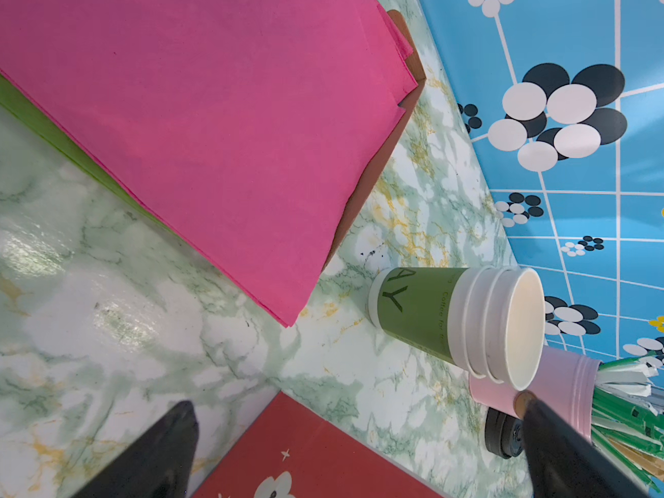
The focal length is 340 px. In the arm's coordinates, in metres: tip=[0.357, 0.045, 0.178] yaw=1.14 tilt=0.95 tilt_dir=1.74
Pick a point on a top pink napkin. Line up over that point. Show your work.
Top pink napkin: at (202, 58)
Going straight down, the gripper lands at: (143, 317)
Offset right in the image ≈ 0.007 m
Offset up in the image ≈ 0.129 m
Image right, in the arm's axes = (cos(yaw), sin(yaw)) = (cos(1.14), sin(1.14)) = (0.418, 0.909)
Image up, in the arm's axes = (-sin(yaw), cos(yaw)) = (-0.909, 0.418)
Move = offset right × image right + offset up × image up = 0.007 × (0.418, 0.909) + 0.129 × (-0.909, 0.418) = (-0.114, 0.060) m
Target = tip + move = (0.357, 0.045) + (-0.114, 0.060) = (0.243, 0.105) m
Distance to move = √((-0.114)² + 0.060²) = 0.129 m
Lined up already (within 0.02 m)? 0.129 ≥ 0.02, so no
